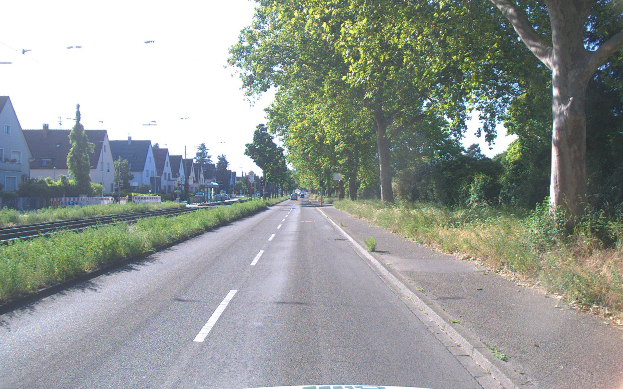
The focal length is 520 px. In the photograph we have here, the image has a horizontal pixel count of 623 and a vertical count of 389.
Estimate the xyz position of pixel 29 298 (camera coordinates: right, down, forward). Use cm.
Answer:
(-417, 147, 759)

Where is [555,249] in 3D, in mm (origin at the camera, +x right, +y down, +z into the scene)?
(3985, 927, 8739)

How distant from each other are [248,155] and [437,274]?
2576 inches

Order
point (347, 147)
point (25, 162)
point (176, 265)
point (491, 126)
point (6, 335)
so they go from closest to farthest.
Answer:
1. point (6, 335)
2. point (176, 265)
3. point (491, 126)
4. point (347, 147)
5. point (25, 162)

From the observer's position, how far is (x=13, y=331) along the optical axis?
20.1ft

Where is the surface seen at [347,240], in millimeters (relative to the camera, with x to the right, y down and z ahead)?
(1099, 1665, 18799)

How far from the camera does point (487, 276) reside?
362 inches

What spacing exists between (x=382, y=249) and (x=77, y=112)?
53885mm

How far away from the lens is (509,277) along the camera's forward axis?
8.90m

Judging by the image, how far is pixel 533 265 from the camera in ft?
27.5

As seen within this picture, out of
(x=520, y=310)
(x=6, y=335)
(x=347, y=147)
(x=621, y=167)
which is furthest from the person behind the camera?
(x=347, y=147)

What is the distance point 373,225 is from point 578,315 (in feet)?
58.1

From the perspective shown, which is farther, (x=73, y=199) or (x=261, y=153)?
(x=261, y=153)

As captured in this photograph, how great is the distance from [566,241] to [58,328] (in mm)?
7868

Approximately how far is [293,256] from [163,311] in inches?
251

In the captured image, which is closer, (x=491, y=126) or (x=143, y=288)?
(x=143, y=288)

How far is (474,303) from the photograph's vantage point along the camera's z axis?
719 cm

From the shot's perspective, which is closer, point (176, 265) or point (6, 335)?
point (6, 335)

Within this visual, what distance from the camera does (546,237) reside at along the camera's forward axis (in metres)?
9.42

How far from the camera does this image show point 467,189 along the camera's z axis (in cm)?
3194

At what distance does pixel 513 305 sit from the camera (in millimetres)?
7035

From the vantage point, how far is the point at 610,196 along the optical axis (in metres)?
17.0

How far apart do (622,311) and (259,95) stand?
23.3m
